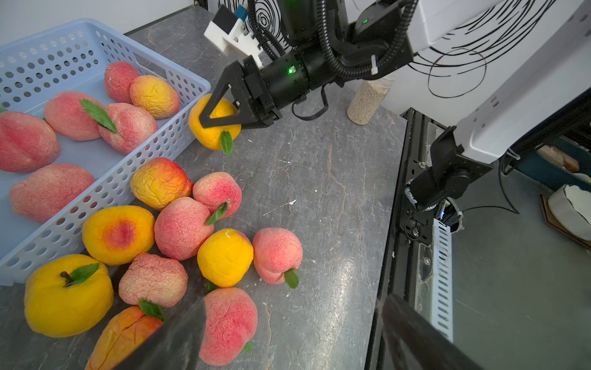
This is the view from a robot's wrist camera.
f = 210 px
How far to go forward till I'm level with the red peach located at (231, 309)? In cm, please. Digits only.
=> 7.7
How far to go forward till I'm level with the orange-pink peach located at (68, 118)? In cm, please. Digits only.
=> 24.0
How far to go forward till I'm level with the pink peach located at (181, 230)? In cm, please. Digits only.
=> 13.6
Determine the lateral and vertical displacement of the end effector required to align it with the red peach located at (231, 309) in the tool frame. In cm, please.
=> left 6.6; down 11.7
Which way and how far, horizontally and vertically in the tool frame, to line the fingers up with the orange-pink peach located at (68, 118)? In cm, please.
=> left 31.8; up 3.6
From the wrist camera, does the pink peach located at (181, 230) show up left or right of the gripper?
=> left
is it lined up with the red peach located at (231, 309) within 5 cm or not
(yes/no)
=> no
